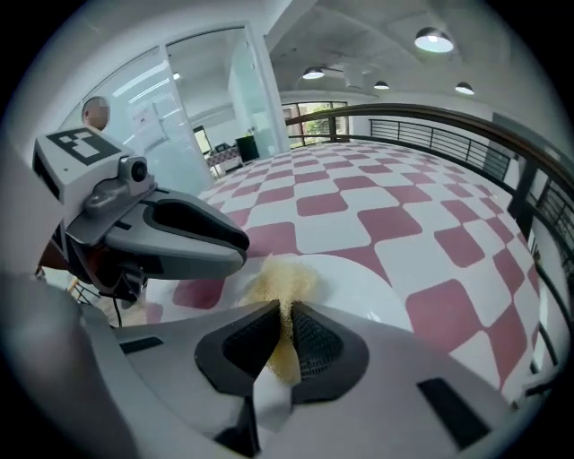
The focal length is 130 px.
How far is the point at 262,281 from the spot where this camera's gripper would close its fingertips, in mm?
31

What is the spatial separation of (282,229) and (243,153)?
279.4 cm

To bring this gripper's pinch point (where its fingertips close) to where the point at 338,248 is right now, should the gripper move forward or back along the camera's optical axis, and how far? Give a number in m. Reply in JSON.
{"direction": "forward", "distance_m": 0.047}

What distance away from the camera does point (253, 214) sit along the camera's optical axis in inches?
9.95

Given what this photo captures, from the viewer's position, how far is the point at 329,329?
2.45 inches

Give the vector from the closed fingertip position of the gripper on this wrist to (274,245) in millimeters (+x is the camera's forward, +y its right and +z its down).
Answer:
(74, -9, -37)

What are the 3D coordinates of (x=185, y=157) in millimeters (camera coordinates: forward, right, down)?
(1142, -1099, -828)

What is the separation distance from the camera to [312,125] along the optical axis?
4.165 metres

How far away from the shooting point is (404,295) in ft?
0.312

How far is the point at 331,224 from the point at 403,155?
0.507m

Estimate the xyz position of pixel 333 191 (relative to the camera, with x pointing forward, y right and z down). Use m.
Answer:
(0.253, 0.093, -0.084)

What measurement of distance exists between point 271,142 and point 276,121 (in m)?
0.303

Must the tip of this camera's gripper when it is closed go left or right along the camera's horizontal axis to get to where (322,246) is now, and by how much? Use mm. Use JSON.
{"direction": "right", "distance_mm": 51}

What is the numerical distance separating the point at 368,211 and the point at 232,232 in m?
0.194

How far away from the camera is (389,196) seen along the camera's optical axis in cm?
20.5

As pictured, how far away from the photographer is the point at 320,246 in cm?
16.1

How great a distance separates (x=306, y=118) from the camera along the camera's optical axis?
3.848 feet

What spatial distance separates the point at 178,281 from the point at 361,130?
7.474 metres

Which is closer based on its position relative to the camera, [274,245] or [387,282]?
[387,282]

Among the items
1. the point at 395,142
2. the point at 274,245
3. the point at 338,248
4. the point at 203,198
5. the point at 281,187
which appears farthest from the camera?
the point at 395,142

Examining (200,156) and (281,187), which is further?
(200,156)

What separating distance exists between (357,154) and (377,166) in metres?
0.152

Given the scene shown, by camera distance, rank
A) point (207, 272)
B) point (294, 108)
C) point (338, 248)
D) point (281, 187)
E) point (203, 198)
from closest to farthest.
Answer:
point (207, 272) → point (338, 248) → point (281, 187) → point (203, 198) → point (294, 108)

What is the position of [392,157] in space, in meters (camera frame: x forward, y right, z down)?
(0.366, 0.374, -0.270)

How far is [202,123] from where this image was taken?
2.675 m

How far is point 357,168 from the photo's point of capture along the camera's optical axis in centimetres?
32.1

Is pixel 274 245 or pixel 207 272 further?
pixel 274 245
